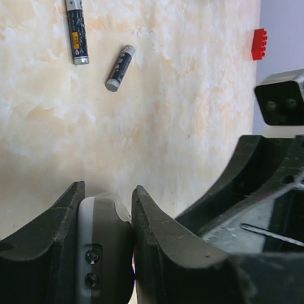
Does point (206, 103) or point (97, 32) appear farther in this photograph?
point (206, 103)

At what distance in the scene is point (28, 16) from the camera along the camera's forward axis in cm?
15.8

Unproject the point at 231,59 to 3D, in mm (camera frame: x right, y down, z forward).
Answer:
(139, -165, 556)

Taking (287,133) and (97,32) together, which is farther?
(287,133)

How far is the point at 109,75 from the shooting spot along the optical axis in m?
0.230

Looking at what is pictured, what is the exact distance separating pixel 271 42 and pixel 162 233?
0.849 metres

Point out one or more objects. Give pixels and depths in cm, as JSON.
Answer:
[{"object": "remote control", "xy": [102, 237], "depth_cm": 10.4}, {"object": "batteries", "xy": [77, 29], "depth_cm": 18.4}]

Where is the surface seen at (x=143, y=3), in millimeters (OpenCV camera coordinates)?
(-8, -135, 271)

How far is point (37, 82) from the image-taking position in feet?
0.547

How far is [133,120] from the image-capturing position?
0.267m

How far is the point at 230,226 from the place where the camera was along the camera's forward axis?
194mm

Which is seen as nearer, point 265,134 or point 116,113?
point 116,113

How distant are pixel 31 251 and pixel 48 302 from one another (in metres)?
0.012

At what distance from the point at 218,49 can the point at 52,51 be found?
1.169 ft

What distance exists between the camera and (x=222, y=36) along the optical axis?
0.494 metres

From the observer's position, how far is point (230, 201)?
235mm

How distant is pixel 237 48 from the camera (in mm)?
585

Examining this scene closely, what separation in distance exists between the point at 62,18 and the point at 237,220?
169 millimetres
